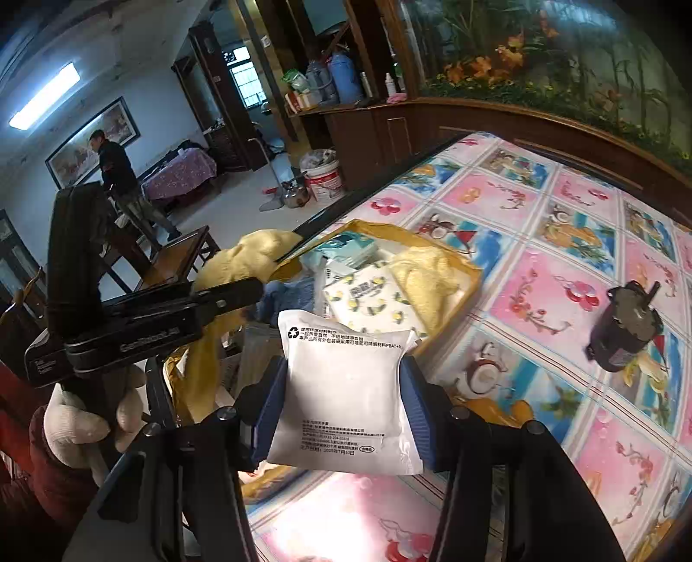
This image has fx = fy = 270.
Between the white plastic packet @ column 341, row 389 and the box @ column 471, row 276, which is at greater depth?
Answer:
box
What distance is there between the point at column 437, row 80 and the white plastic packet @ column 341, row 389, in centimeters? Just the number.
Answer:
150.9
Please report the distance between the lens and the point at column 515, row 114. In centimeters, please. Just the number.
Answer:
78.0
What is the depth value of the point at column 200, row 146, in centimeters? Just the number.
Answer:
371.1
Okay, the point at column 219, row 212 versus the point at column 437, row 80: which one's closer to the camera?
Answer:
point at column 437, row 80
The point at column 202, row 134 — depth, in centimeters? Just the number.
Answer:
368.8
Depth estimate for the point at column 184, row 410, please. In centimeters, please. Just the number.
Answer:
20.9
